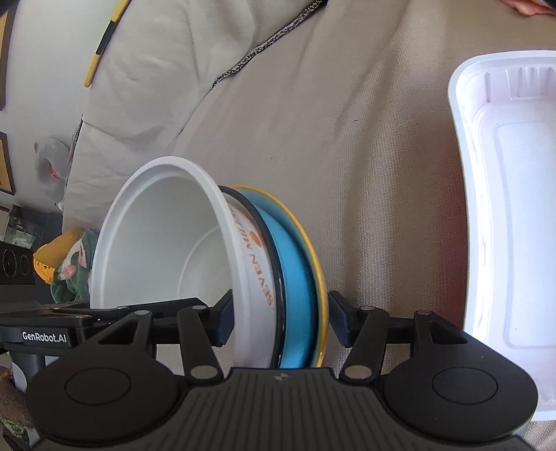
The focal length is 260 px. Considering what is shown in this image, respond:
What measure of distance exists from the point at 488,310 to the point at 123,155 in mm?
860

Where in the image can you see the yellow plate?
(318,274)

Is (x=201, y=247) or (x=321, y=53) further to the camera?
(x=321, y=53)

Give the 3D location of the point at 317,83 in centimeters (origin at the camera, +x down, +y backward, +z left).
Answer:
(-14.3, -23.2, -3.9)

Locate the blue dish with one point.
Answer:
(296, 271)

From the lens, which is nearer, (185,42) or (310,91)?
(310,91)

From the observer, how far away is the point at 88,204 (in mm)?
912

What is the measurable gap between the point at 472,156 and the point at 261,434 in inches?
5.56

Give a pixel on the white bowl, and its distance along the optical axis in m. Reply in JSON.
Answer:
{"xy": [166, 250], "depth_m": 0.155}

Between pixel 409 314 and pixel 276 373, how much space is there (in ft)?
0.338

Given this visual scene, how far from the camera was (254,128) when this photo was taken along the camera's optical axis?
293mm

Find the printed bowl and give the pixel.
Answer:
(259, 271)

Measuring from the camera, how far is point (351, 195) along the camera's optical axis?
0.565 feet

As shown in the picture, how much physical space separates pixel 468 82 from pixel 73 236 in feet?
4.572

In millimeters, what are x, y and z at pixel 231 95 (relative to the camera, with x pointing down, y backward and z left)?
(-213, -383, 76)

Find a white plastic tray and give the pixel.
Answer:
(506, 208)

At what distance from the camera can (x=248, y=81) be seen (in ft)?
1.165

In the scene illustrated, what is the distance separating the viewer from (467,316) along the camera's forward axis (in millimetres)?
79

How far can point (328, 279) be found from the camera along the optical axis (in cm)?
17.2

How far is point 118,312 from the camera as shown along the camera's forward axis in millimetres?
109

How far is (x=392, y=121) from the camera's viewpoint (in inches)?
6.14

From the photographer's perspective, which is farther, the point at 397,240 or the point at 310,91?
the point at 310,91
